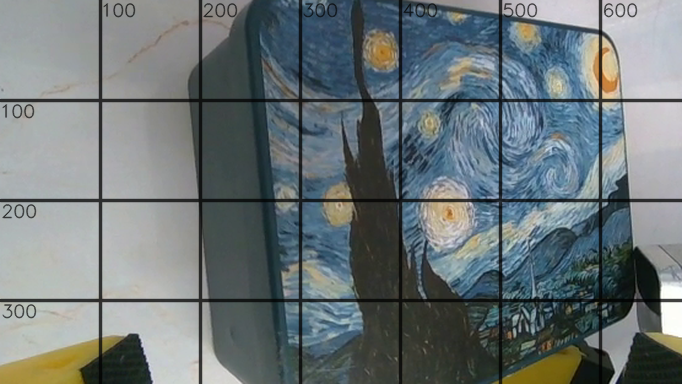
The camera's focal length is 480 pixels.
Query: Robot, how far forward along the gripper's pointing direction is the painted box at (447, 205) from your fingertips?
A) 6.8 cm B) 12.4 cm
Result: A
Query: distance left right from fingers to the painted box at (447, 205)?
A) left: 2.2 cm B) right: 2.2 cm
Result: B
